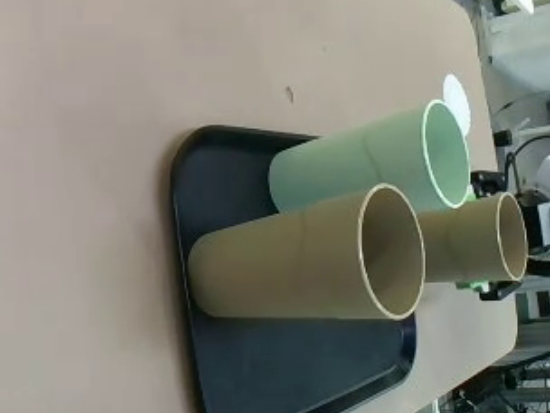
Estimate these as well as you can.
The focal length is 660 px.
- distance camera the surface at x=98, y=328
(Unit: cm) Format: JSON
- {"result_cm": 42}
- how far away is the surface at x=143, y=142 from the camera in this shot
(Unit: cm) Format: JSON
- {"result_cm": 47}
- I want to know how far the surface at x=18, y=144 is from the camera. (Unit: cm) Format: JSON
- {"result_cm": 39}
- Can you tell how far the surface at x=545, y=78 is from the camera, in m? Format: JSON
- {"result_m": 4.33}
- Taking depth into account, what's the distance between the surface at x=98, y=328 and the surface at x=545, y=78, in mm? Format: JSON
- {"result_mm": 4520}
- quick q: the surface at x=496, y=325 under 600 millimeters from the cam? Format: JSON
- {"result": false}
